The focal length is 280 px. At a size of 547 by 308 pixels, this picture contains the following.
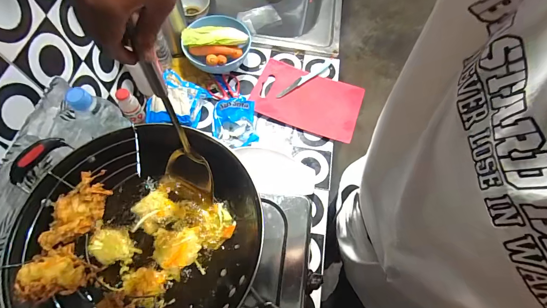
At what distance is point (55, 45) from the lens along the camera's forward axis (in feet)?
1.512

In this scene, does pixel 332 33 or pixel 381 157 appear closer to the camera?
pixel 381 157

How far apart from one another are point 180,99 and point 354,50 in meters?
1.661

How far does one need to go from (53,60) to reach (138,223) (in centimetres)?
30.6

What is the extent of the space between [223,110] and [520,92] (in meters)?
0.567

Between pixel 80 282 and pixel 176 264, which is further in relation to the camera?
pixel 176 264

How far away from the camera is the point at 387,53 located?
2014 millimetres

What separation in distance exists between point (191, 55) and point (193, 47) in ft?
0.073

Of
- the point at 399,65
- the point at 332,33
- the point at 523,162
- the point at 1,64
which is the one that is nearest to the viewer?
the point at 523,162

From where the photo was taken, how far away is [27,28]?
0.409 m

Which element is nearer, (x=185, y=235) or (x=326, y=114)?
(x=185, y=235)

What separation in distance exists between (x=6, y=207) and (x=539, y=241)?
0.612 metres

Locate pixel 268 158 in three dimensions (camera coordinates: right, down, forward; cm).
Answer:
(-1.1, 1.0, 66.7)

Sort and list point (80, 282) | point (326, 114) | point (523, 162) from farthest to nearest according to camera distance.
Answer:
point (326, 114)
point (80, 282)
point (523, 162)

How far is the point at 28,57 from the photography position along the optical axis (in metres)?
0.432

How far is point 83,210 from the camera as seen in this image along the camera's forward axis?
0.356m

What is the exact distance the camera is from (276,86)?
75.1 centimetres

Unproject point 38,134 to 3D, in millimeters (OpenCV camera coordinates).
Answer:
(-367, -31, 438)

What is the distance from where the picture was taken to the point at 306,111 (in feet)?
2.401

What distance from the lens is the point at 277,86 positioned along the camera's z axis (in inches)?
29.61

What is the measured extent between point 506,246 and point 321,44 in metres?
0.738

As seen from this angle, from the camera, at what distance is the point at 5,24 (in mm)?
378

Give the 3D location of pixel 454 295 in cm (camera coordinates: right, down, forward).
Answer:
(17.6, 13.7, 27.4)
